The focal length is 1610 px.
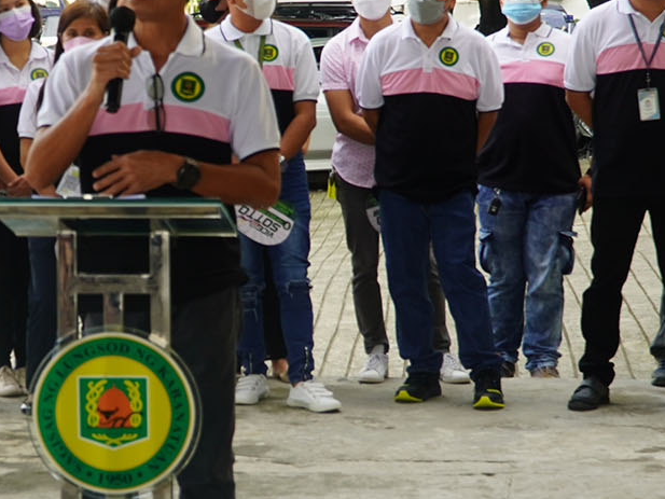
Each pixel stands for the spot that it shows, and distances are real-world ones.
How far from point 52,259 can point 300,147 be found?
3.91 ft

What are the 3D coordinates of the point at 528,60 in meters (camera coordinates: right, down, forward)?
(0.91, -0.88, 7.63)

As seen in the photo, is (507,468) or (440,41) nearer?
(507,468)

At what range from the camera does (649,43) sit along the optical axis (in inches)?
265

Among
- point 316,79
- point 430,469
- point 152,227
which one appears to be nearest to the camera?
point 152,227

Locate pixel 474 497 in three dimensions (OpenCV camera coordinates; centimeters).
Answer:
(47, 83, 550)

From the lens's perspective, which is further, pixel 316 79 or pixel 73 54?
pixel 316 79

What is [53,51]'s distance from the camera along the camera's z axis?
6.95 m

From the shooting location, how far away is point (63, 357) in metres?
3.17

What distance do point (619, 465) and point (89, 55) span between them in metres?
2.97

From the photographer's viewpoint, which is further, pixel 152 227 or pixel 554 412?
pixel 554 412

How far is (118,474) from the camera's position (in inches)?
126

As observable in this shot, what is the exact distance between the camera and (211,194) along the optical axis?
3691 mm

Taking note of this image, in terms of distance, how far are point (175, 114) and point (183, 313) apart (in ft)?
1.53

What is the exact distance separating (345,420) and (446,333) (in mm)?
1361

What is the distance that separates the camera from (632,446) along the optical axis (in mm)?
6252

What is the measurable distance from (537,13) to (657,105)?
3.78 ft

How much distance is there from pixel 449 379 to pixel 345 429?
1126mm

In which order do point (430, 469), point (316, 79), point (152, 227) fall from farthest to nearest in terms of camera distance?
point (316, 79), point (430, 469), point (152, 227)

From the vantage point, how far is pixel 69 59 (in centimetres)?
379

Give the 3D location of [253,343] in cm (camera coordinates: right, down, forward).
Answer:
(-34, 41, 702)

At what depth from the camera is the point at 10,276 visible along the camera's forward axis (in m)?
7.05

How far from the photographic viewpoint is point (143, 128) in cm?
375
